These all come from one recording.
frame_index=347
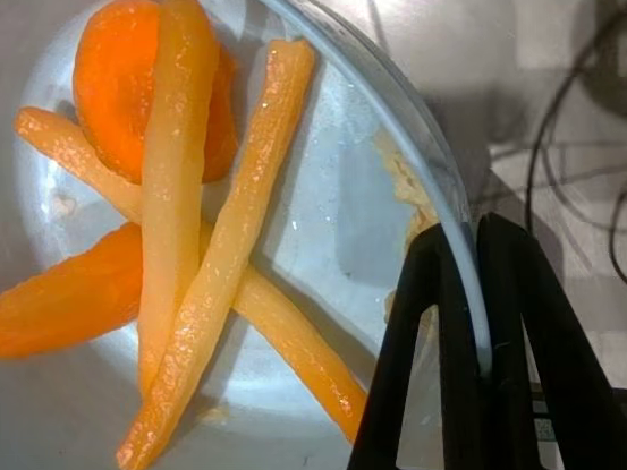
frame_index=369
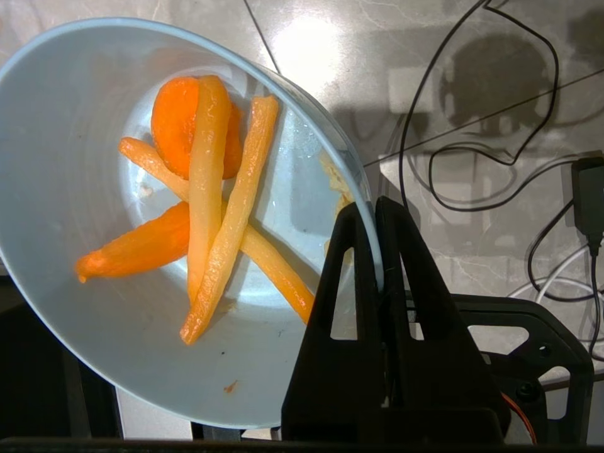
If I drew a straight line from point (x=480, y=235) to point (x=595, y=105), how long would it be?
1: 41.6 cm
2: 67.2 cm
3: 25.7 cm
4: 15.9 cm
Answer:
3
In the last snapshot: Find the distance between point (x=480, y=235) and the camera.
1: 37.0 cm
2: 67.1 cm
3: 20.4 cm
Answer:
2
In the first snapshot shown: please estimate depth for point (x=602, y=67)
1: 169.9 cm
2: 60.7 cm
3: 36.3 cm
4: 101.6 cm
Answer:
2
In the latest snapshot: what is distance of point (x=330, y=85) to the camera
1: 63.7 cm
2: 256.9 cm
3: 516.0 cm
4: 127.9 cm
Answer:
1
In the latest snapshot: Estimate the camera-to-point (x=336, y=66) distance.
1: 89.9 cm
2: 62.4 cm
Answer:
2
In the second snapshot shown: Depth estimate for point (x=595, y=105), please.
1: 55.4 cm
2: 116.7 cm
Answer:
1
